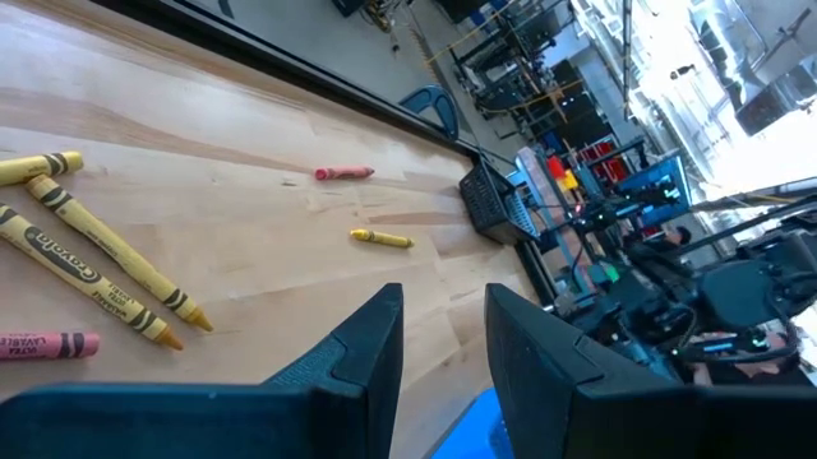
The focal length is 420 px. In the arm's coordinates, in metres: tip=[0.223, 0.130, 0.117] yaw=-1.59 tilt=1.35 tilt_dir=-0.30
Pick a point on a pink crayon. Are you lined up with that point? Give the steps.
Pink crayon: pixel (21, 344)
Going straight down, the gripper lands at: (171, 440)
Gap right in the image ≈ -0.062 m
Gap up in the image ≈ 0.008 m
Image right, in the arm's axes = (cos(yaw), sin(yaw)) = (cos(-1.59), sin(-1.59)) = (-0.019, -1.000)
Image up, in the arm's axes = (-sin(yaw), cos(yaw)) = (1.000, -0.019)
Move = gap right × image right + gap up × image up = -0.062 × (-0.019, -1.000) + 0.008 × (1.000, -0.019) = (0.009, 0.062) m
Goal = tip + move = (0.223, 0.130) + (0.009, 0.062) = (0.232, 0.192) m
Distance to move = √(0.009² + 0.062²) = 0.063 m
Lined up (within 0.02 m)? 0.063 ≥ 0.02, so no
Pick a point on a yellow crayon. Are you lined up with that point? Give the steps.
Yellow crayon: pixel (46, 190)
Going straight down, the gripper lands at: (171, 440)
Gap right in the image ≈ -0.091 m
Gap up in the image ≈ 0.064 m
Image right, in the arm's axes = (cos(yaw), sin(yaw)) = (cos(-1.59), sin(-1.59)) = (-0.019, -1.000)
Image up, in the arm's axes = (-sin(yaw), cos(yaw)) = (1.000, -0.019)
Move = gap right × image right + gap up × image up = -0.091 × (-0.019, -1.000) + 0.064 × (1.000, -0.019) = (0.066, 0.090) m
Goal = tip + move = (0.223, 0.130) + (0.066, 0.090) = (0.289, 0.220) m
Distance to move = √(0.066² + 0.090²) = 0.112 m
Lined up (within 0.02 m)? 0.112 ≥ 0.02, so no
